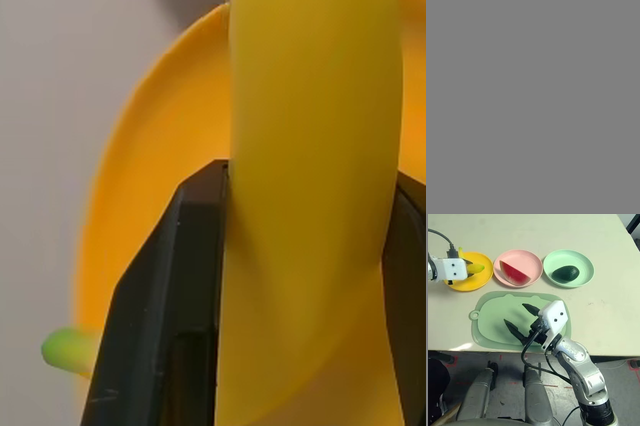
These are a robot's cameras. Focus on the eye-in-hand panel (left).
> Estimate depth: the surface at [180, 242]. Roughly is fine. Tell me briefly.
Approximately 0.10 meters.
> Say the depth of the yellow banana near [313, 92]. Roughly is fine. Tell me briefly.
About 0.10 meters.
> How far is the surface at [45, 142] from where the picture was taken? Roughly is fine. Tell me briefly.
0.30 meters, roughly.
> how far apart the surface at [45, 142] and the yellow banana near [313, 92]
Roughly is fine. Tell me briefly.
Close to 0.22 meters.
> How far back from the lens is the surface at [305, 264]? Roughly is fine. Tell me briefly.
Its depth is about 0.11 meters.
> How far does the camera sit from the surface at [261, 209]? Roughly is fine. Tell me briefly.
Around 0.11 meters.
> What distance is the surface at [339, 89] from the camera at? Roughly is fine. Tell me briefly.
0.10 meters from the camera.
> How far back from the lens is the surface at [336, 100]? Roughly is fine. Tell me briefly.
Looks like 0.10 meters.
